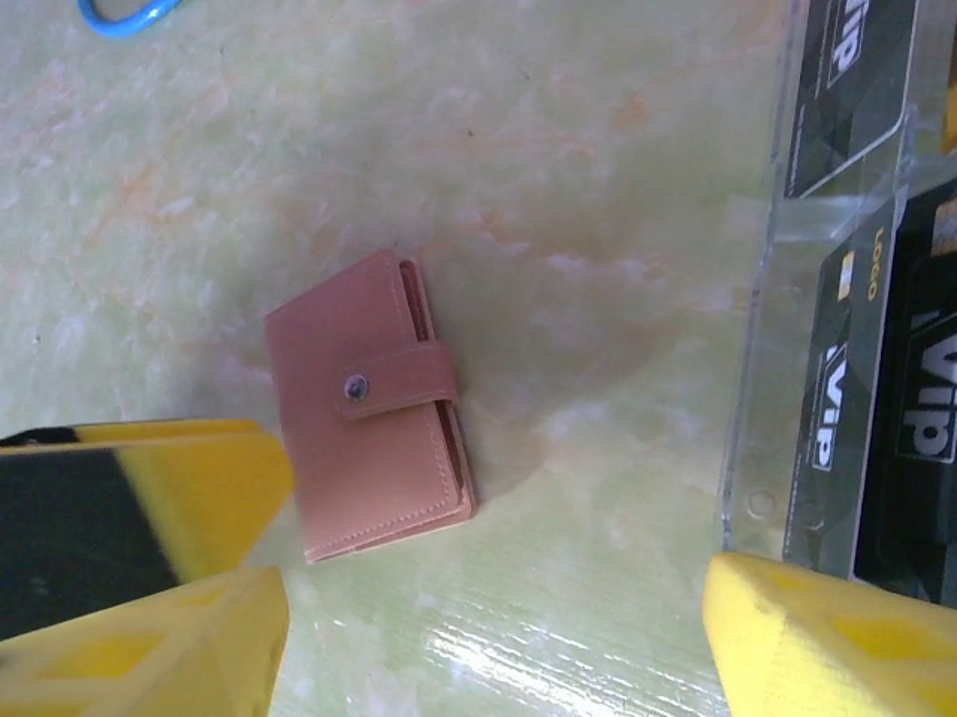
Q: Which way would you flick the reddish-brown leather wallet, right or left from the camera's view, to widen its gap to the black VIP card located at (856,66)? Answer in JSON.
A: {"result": "left"}
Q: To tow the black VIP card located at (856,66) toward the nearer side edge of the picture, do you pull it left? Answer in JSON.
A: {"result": "no"}
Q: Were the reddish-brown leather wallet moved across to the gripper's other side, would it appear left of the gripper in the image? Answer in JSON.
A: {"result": "no"}
